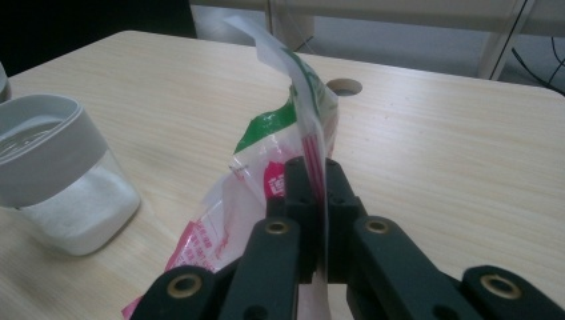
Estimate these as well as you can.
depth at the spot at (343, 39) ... 220.3 centimetres
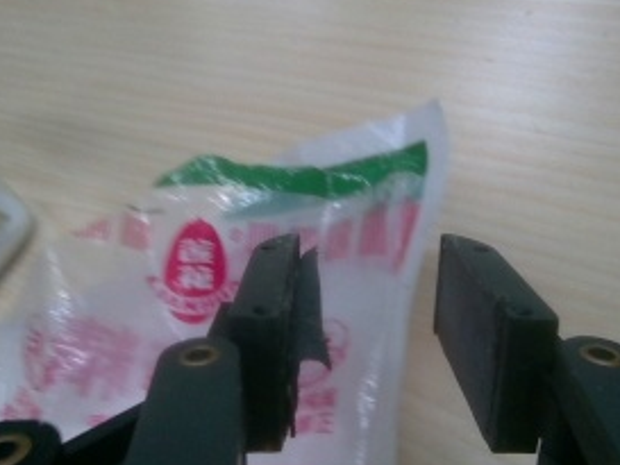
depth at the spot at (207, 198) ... 15.2 centimetres
